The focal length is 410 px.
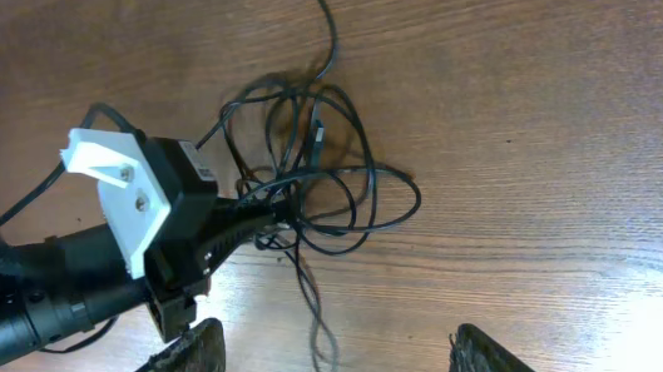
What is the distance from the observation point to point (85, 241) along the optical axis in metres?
0.239

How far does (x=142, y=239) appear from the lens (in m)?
0.217

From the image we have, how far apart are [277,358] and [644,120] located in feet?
1.213

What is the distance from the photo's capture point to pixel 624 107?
23.8cm

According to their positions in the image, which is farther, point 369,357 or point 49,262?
point 369,357

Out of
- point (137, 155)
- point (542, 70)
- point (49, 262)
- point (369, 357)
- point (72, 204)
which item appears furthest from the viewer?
point (72, 204)

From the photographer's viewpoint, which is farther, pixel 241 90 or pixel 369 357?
pixel 369 357

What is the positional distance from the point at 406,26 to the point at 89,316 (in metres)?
0.264

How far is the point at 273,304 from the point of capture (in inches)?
15.53

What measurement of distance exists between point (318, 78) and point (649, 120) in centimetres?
21.6

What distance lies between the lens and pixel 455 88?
0.273 m

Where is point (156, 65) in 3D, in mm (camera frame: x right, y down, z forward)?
(-156, -107, 368)

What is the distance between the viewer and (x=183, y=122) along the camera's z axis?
37.4 cm

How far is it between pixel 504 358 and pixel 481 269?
0.805 ft

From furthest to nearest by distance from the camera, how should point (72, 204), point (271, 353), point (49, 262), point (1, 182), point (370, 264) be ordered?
point (1, 182), point (72, 204), point (271, 353), point (370, 264), point (49, 262)

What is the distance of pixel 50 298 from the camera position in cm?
21.7

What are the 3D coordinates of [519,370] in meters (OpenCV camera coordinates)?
(0.032, 0.032, 0.068)

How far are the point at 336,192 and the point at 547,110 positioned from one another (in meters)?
0.163

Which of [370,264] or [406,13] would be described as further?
[370,264]

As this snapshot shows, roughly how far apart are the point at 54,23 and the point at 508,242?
457 mm

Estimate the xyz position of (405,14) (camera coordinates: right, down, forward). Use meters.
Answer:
(0.050, -0.115, 0.273)

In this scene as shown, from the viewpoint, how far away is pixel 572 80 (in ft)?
0.804

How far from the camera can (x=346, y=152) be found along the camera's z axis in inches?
12.53
